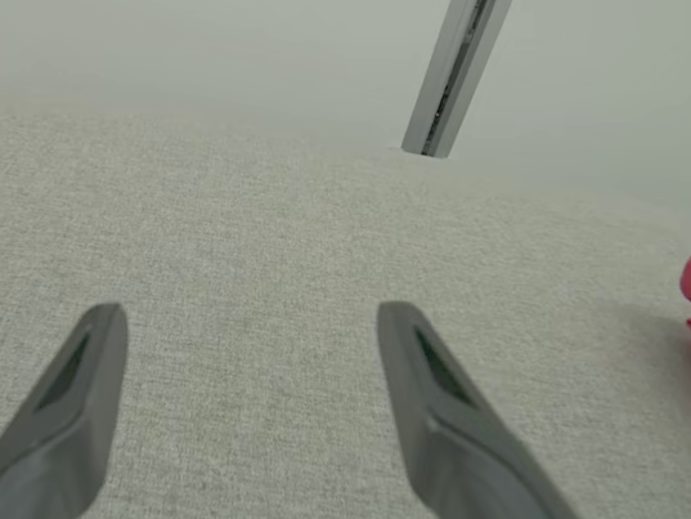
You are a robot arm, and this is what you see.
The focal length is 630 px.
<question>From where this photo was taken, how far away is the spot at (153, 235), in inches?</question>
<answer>11.7 in.</answer>
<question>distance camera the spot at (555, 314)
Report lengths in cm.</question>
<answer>32.4 cm.</answer>
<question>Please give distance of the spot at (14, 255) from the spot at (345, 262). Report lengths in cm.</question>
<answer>15.5 cm.</answer>
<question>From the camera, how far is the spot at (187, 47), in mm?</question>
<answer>760 mm.</answer>
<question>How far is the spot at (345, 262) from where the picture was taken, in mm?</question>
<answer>319 mm.</answer>
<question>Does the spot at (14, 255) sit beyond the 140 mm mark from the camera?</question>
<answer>Yes.</answer>
